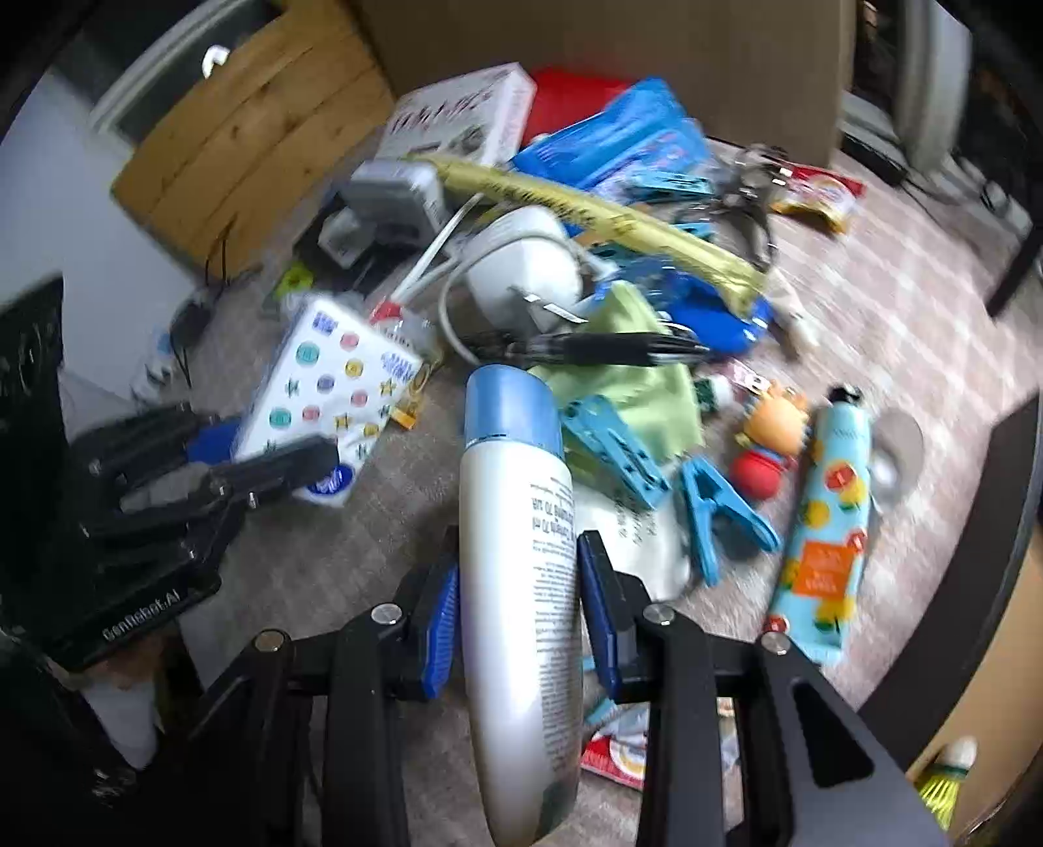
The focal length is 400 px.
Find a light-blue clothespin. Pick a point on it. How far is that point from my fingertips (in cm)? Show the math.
Where the fingertips would meet: at (526, 549), depth ~ 12.9 cm
Light-blue clothespin: at (592, 421), depth ~ 15.2 cm
Ahead = object depth - fingertip depth = 15.2 - 12.9 = 2.3 cm
Right of the fingertips ~ 2.5 cm
Down from the fingertips ~ -4.3 cm
Total distance = sqrt(ahead**2 + right**2 + down**2) = sqrt(2.3**2 + 2.5**2 + (-4.3)**2) = 5.5 cm
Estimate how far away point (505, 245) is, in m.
0.17
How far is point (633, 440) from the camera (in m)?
0.15
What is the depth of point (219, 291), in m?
0.45
